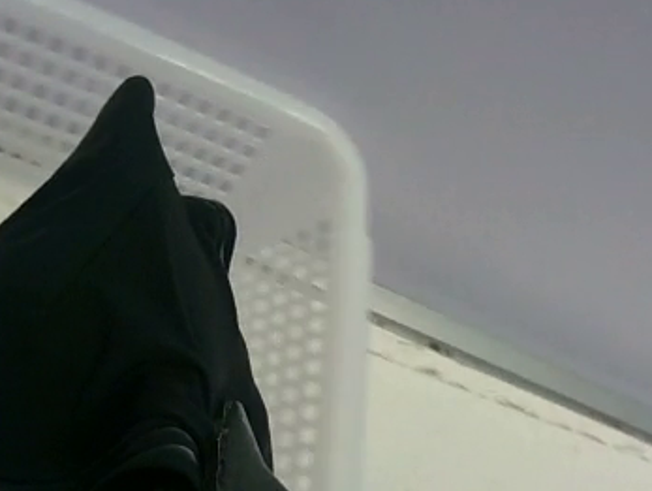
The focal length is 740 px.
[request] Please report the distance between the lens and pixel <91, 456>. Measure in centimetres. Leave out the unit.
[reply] 13.6
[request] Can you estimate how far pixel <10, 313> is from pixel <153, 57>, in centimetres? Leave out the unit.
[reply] 21.2
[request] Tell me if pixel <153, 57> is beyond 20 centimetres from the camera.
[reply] Yes
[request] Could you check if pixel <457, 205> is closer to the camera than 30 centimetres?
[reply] No
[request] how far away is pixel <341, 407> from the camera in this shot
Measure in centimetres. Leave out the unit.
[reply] 31.0
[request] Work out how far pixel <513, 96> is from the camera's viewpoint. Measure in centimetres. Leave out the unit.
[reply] 35.2
